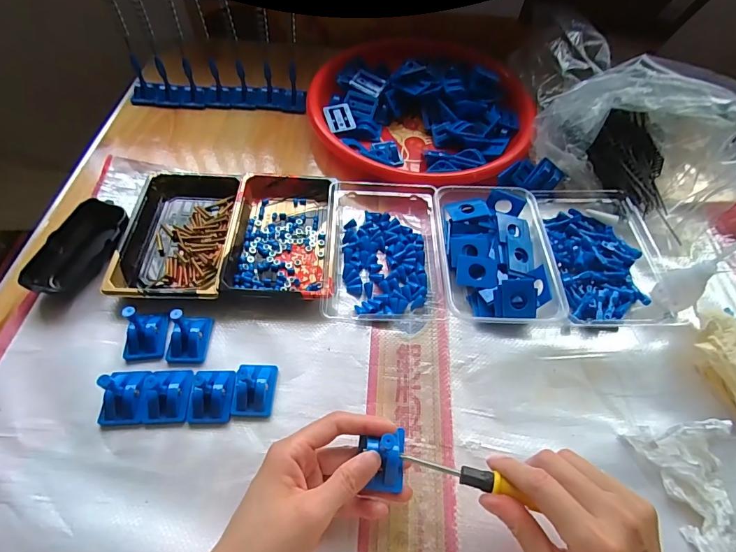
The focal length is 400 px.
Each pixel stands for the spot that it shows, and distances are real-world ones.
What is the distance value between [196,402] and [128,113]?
0.440 metres

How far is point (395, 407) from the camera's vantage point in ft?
1.155

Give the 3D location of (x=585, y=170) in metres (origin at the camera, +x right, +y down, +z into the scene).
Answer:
(0.262, -0.128, 0.480)

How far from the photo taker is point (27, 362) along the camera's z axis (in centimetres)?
36.1

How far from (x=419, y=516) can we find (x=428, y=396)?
0.302 feet

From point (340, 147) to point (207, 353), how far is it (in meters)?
0.281

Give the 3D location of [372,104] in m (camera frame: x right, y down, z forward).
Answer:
(0.007, -0.237, 0.554)

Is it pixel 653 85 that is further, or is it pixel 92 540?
pixel 653 85

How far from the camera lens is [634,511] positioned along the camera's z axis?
0.798 feet

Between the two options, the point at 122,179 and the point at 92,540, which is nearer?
the point at 92,540

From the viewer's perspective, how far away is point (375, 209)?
1.587 ft

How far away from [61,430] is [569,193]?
1.882ft

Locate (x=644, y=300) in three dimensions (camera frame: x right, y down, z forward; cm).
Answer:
(28.3, 2.5, 40.9)

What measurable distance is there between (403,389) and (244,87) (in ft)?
1.557

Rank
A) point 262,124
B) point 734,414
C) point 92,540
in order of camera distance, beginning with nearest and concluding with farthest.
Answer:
point 92,540 → point 734,414 → point 262,124

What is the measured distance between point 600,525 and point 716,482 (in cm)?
15.7

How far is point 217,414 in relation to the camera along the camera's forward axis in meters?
0.338

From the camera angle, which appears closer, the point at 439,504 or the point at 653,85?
the point at 439,504

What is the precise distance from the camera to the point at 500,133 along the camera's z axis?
539 mm

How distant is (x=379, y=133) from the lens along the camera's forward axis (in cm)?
54.7

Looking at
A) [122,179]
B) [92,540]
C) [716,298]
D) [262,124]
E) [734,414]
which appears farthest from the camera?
[262,124]

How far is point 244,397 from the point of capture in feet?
1.117

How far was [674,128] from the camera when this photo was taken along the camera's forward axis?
0.493 meters
